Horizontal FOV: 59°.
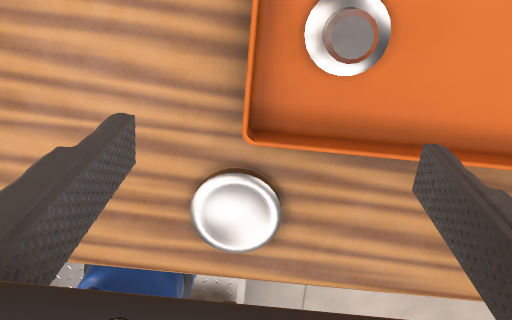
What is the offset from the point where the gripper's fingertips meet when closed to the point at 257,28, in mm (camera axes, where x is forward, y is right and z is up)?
(110, -8, 89)

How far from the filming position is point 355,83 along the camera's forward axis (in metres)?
0.335

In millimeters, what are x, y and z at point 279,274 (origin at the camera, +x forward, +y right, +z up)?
(408, 21, -103)

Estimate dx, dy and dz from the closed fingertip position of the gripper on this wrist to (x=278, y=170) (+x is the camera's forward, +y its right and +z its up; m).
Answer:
(0.161, 0.009, -0.012)

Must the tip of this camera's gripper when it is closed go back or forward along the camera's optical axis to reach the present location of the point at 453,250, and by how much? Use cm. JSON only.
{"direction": "back", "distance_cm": 4.3}

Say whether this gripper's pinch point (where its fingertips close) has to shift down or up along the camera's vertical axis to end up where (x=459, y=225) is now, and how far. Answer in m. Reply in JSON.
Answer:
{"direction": "down", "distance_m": 0.026}

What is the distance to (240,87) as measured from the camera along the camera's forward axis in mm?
343

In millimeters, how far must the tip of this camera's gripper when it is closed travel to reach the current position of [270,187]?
160

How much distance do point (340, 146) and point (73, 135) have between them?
210 millimetres

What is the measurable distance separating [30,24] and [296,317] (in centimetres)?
33.1

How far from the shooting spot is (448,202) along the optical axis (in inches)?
6.79

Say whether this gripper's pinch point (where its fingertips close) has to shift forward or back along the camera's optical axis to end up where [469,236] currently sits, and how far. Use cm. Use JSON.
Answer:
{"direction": "back", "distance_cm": 5.4}

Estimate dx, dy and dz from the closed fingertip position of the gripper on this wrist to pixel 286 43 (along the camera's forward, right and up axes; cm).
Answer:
(11.8, 1.2, 8.0)

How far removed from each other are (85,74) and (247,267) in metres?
0.211

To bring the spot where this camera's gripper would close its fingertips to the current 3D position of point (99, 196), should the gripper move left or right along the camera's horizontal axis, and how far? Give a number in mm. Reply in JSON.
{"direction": "left", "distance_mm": 65}

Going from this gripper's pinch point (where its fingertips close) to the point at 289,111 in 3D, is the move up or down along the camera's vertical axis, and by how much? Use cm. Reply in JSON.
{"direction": "up", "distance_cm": 3.4}

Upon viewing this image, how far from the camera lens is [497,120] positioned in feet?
1.123

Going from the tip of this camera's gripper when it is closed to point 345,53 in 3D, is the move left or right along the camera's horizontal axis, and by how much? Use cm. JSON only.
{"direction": "right", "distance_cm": 5.0}

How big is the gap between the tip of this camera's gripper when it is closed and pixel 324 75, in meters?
0.145

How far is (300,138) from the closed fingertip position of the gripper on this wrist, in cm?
13.6
